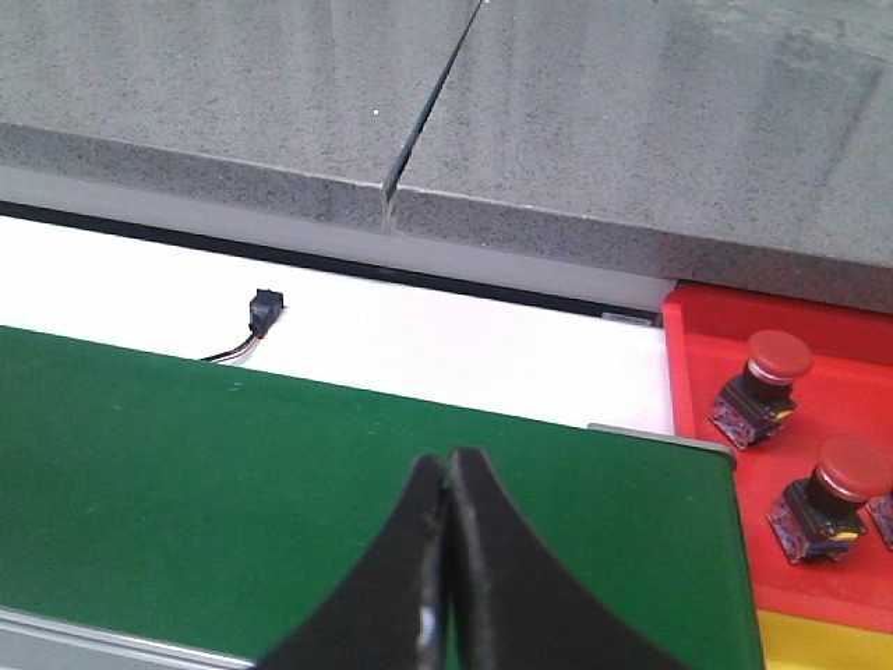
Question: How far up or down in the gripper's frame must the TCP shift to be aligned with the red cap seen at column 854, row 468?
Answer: Down 12.4 cm

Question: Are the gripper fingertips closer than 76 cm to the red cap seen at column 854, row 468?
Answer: Yes

